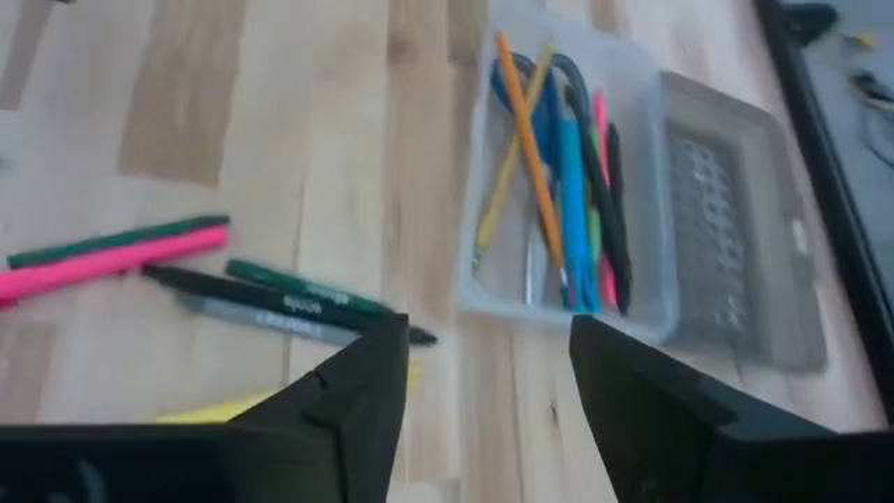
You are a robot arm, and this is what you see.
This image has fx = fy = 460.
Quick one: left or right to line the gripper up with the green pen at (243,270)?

Left

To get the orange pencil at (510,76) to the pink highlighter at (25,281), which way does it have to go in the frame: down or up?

Down

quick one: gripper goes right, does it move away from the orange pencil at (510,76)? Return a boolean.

False

